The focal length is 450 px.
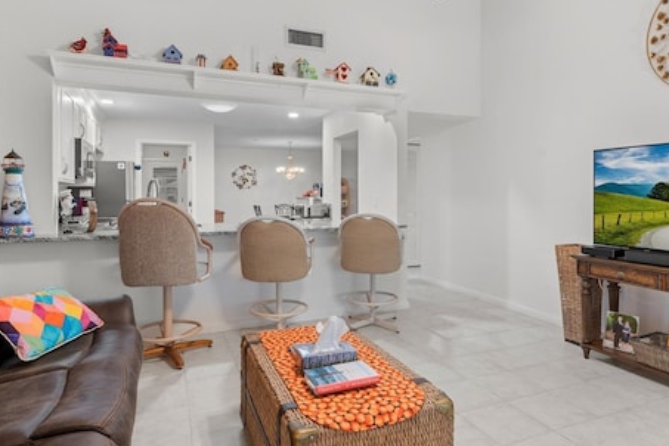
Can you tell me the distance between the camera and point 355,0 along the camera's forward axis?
414 cm

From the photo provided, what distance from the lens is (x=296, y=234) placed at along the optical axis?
336cm

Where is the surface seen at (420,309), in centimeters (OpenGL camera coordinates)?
(85, -85, -444)

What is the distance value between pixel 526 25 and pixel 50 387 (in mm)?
4390

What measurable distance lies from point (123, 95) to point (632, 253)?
3.86 m

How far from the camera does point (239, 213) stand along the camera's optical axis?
14.3 ft

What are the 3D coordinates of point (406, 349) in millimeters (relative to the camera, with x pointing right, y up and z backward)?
(536, -921, -3307)

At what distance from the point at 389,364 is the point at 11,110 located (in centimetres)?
325

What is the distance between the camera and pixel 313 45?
4023 mm

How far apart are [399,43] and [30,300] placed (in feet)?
11.9

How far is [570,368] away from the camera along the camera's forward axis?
2880 mm

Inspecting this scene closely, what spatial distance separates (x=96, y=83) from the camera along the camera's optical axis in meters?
3.45

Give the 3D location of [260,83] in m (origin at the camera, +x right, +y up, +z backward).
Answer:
(-0.63, 1.20, -3.84)

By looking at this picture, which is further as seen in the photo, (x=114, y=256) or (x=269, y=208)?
(x=269, y=208)

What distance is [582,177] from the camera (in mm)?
3582

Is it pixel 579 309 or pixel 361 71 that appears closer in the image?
pixel 579 309

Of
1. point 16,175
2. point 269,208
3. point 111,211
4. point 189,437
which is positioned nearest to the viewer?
point 189,437

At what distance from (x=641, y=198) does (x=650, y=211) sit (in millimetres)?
107

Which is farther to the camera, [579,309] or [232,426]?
[579,309]

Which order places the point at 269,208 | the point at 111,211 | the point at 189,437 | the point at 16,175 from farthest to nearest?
the point at 269,208
the point at 111,211
the point at 16,175
the point at 189,437

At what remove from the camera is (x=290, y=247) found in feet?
11.0

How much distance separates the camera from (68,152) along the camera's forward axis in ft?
11.7

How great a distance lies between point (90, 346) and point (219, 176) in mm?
2286
